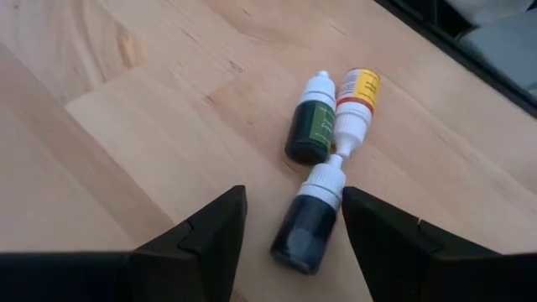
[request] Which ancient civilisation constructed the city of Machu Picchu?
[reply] Machu Picchu was constructed by the Inca civilisation in the fifteenth century.
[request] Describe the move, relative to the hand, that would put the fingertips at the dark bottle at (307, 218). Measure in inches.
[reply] 0.1 right, 0.1 down, 0.4 back
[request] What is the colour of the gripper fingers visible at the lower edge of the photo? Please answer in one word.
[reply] Black
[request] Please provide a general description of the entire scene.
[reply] Three small bottles lie close together on a light wooden surface, with two dark gripper fingers positioned around the nearest one. A dark-edged object containing or bordering greyish items is partly visible in the upper right corner.
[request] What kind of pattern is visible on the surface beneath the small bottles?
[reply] Wood grain with plank seams
